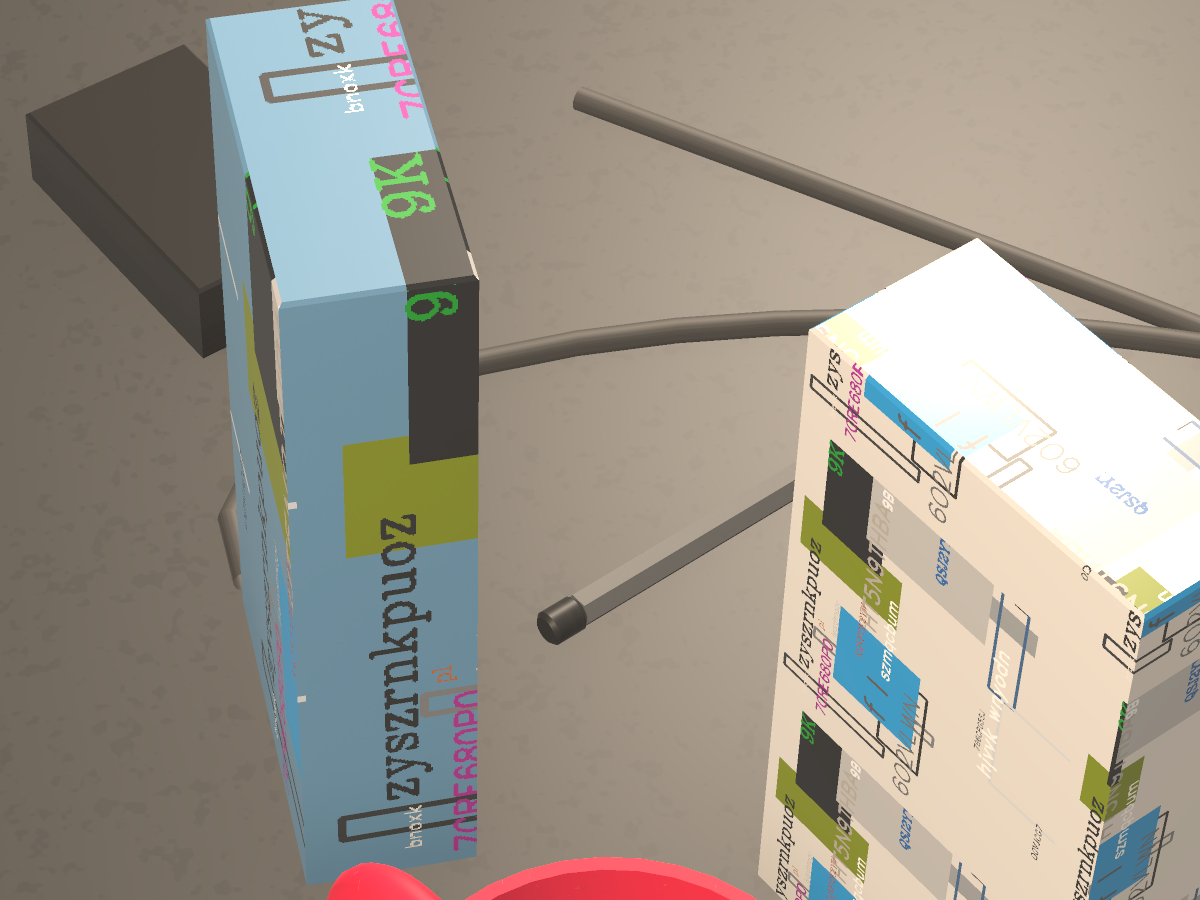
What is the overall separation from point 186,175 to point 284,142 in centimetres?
21.9

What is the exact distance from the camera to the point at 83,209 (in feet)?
3.052

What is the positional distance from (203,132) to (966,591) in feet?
1.040

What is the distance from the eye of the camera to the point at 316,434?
0.701 metres

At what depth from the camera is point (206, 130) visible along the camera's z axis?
0.931 metres

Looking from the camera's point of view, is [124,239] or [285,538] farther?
[124,239]

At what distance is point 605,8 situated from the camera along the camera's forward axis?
39.55 inches

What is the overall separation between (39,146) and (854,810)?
30.3 centimetres

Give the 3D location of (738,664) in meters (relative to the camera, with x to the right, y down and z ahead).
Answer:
(0.031, 0.048, 0.846)

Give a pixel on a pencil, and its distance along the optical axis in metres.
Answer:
(666, 558), 0.858 metres

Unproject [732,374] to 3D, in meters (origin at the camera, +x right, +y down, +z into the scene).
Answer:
(0.032, -0.018, 0.910)

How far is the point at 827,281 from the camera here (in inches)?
36.75

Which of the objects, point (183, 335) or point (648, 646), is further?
point (183, 335)

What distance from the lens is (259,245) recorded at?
0.692m

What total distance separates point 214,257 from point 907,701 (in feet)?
0.838

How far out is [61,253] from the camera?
3.061 ft

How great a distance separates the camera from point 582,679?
842mm

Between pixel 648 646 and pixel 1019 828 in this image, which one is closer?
pixel 1019 828
